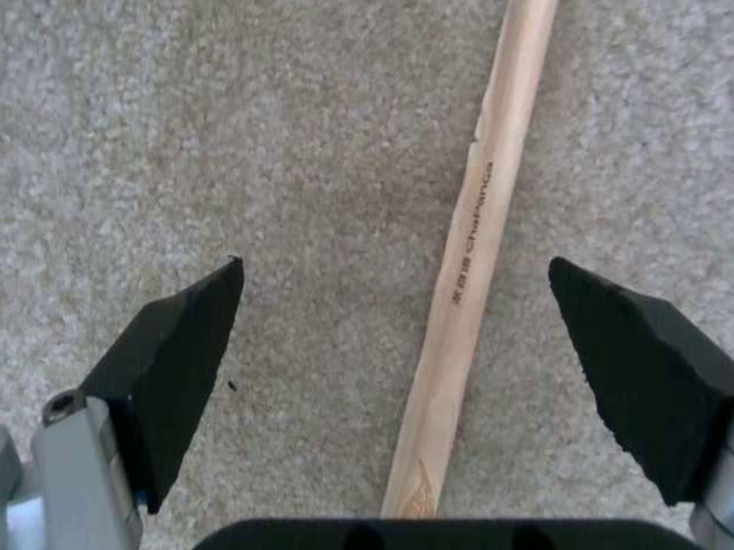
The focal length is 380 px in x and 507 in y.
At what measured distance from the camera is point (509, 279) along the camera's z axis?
138mm

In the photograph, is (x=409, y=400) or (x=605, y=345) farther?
(x=409, y=400)

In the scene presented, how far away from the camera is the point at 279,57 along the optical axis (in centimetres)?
13.3

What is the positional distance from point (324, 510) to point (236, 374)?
5.3 cm

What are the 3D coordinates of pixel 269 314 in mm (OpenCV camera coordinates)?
(-36, 11, 141)

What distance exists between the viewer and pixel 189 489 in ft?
0.489

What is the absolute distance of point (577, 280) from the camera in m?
0.111

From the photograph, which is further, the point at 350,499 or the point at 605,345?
the point at 350,499

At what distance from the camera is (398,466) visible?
138 millimetres

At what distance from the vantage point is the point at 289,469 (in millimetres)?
146

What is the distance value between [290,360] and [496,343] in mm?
78

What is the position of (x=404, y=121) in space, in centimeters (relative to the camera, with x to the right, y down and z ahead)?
(1.3, -4.1, 13.4)

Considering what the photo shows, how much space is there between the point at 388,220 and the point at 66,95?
4.84 inches

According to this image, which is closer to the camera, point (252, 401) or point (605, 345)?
point (605, 345)

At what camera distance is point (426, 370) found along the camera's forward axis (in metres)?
0.133

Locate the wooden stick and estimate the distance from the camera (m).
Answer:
[461,257], 0.130 m

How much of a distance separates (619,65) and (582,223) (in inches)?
1.71

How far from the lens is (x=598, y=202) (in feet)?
0.444
